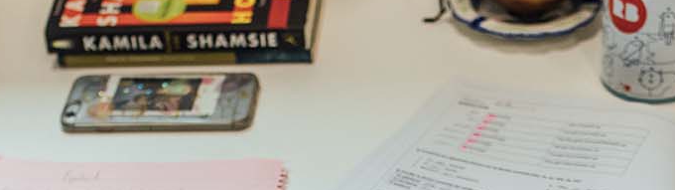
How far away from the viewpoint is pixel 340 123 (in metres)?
1.01

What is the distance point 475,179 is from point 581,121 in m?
0.11

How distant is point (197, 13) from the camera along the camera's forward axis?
3.62ft

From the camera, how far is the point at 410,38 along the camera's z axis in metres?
1.12

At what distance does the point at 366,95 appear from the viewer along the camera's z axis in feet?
3.43

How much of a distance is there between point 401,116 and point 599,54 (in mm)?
185

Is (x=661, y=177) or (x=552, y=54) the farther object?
(x=552, y=54)

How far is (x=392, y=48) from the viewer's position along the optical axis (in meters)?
1.11

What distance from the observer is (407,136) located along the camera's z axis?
3.22ft

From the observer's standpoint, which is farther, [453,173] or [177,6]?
[177,6]

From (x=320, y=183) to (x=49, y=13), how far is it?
355mm

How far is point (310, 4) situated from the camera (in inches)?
43.9

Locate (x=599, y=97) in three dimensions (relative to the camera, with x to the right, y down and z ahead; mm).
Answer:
(208, 2, 1010)

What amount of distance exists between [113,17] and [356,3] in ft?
0.71

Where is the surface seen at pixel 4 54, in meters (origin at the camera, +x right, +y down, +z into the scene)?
(-0.29, -0.03, 1.14)

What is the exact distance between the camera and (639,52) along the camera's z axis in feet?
3.15

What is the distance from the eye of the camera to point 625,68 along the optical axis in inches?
38.6

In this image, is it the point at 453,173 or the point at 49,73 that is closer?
the point at 453,173

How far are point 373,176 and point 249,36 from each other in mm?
201

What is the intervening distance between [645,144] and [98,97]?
1.42 feet

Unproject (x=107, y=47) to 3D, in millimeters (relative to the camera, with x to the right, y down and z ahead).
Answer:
(-191, -40, 1097)
